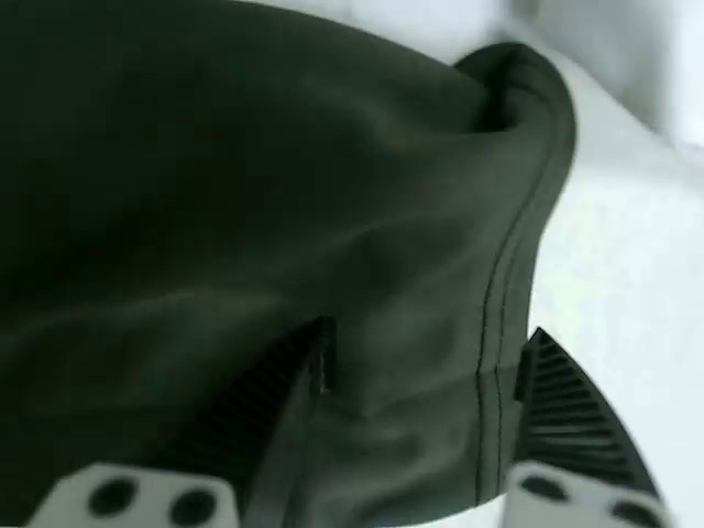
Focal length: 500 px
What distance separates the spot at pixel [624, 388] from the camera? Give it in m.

about 0.172 m

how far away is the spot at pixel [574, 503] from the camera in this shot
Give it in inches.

about 2.8 in

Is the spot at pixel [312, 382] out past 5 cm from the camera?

yes

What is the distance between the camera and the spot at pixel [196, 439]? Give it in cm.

about 8.7 cm

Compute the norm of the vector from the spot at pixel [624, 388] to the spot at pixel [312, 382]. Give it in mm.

about 118 mm

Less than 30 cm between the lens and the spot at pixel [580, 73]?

yes

